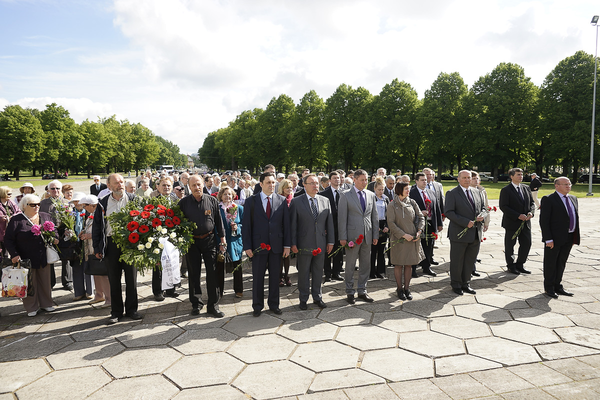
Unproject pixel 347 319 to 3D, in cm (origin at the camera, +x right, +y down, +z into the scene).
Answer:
(69, 173, 511)

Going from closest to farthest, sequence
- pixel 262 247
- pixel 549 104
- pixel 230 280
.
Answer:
pixel 262 247, pixel 230 280, pixel 549 104

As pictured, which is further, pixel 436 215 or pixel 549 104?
pixel 549 104

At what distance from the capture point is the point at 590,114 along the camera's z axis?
31875 millimetres

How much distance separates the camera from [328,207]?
568 cm

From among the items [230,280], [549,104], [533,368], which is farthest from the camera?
[549,104]

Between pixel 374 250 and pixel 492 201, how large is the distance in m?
17.7

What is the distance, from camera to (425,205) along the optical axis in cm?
750

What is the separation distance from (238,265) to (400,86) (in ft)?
129

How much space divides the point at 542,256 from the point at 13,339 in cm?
1051

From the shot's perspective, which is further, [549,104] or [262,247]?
[549,104]

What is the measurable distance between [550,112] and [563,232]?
3593 centimetres

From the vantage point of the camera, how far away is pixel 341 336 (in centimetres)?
456

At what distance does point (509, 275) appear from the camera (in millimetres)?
7184

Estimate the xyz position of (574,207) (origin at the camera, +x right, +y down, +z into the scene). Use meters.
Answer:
(4.74, 0.13, 6.09)

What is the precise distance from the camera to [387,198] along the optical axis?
23.7ft

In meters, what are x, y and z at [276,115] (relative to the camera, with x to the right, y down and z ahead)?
(-3.41, -12.11, 50.69)

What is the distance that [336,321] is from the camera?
5051 millimetres

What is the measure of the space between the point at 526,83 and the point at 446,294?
1552 inches

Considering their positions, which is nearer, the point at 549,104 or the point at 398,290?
the point at 398,290

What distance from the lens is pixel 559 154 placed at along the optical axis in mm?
34000

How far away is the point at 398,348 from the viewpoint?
4211mm

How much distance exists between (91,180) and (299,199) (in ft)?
182
